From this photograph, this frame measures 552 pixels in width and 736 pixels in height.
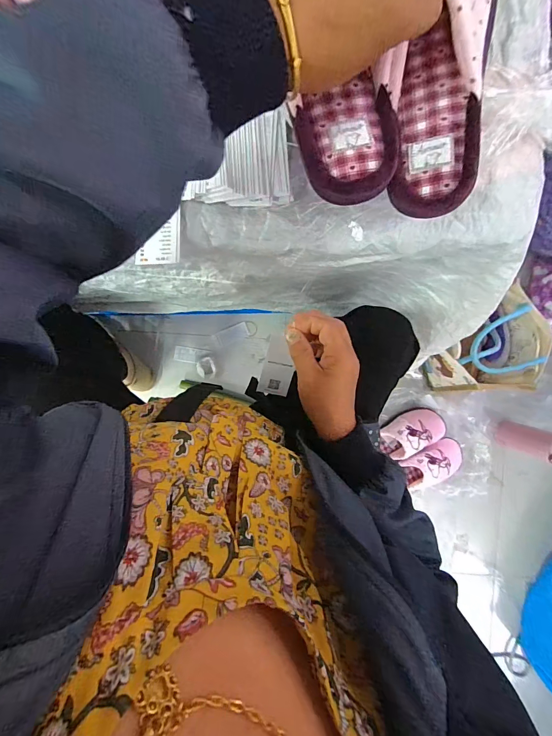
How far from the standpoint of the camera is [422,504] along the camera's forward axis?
906 mm

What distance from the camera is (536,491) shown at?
2.977ft

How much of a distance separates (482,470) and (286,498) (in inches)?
32.53

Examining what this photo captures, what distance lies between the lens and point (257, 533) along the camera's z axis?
215mm

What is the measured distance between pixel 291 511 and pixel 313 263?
10.70 inches

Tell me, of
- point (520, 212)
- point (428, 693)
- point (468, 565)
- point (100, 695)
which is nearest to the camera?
point (100, 695)

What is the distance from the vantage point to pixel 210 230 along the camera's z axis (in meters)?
0.370

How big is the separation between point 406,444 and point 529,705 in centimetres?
83.8

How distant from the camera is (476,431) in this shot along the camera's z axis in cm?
87.9

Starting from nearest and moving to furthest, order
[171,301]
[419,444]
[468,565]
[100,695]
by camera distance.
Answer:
1. [100,695]
2. [171,301]
3. [419,444]
4. [468,565]

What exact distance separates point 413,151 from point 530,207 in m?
0.174

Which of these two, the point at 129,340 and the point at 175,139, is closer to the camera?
the point at 175,139

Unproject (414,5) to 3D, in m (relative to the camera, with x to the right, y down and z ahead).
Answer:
(0.084, -0.219, 0.208)

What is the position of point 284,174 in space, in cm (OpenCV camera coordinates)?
(0.9, -20.2, 36.0)

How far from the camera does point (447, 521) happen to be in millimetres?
899

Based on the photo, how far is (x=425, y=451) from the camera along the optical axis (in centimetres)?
84.8

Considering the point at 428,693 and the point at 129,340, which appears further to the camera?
the point at 129,340

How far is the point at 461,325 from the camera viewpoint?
52.1 centimetres

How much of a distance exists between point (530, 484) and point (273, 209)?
0.987m

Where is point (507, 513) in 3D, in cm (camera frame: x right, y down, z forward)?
(61.6, 38.8, 91.9)

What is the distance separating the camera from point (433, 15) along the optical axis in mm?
228

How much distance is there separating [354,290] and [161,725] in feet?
1.889

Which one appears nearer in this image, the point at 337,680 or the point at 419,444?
the point at 337,680
